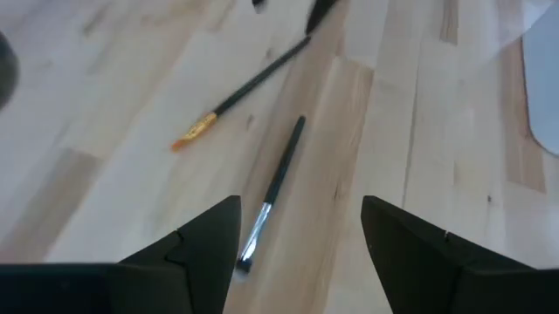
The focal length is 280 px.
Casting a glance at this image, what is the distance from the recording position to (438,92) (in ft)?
0.925

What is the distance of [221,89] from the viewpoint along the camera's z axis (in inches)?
9.50

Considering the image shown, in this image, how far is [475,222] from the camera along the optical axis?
0.750 ft

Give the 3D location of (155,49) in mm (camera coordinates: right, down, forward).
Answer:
(-111, -97, 247)

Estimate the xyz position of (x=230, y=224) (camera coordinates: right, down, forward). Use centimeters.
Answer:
(-1.5, 2.0, 8.5)

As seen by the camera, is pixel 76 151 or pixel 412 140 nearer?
pixel 76 151

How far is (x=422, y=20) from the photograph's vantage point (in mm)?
326

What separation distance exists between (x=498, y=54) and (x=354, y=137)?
0.228 meters

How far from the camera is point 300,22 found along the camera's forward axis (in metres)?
0.291

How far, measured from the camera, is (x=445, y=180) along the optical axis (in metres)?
0.240

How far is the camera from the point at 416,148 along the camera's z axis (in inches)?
9.80

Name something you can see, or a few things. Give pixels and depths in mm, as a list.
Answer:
- orange-ferruled brush (238,93): 240 mm
- silver-ferruled brush (272,192): 208 mm

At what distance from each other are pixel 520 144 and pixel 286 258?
0.255 metres

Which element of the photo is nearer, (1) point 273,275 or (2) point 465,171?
(1) point 273,275

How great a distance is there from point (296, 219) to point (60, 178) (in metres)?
0.165

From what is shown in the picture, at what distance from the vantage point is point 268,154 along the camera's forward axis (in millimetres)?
223

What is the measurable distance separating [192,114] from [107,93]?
0.068m

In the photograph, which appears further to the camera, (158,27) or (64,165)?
(158,27)
